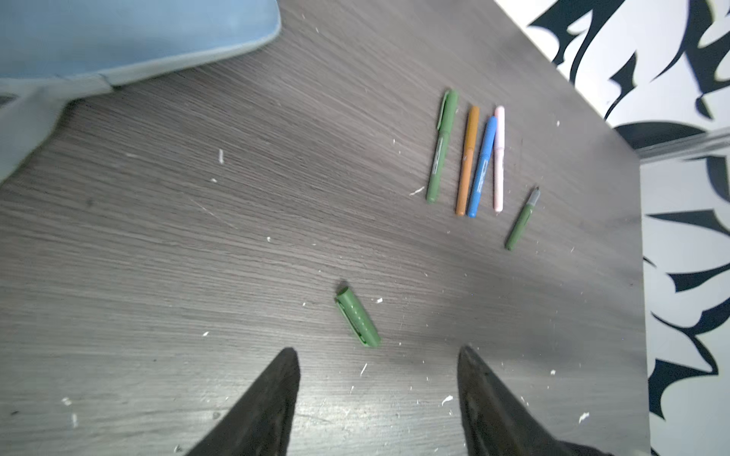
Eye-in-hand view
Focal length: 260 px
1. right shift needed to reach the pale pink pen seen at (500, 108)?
Yes
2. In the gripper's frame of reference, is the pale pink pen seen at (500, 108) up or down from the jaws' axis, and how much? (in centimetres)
For the arm to point straight at the pale pink pen seen at (500, 108), its up/down shift in the gripper's frame is 5.6 centimetres up.
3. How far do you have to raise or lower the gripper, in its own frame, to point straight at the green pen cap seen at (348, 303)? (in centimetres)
The up/down offset of the green pen cap seen at (348, 303) from the tool axis, in the tool frame, is 7.2 centimetres down.
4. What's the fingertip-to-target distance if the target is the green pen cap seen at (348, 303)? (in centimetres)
Around 12.8 centimetres, I'd say.
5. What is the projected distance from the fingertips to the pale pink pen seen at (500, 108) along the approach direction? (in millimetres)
Close to 329 millimetres.
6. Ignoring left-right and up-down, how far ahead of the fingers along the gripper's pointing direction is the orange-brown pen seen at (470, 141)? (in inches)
Approximately 10.6 inches.
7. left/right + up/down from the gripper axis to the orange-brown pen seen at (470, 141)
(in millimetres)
It's 125 millimetres to the right and 24 millimetres up.
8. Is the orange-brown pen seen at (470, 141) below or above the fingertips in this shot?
In the shot, the orange-brown pen seen at (470, 141) is above the fingertips.
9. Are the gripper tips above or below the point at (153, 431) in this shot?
In the shot, the gripper tips are above the point at (153, 431).
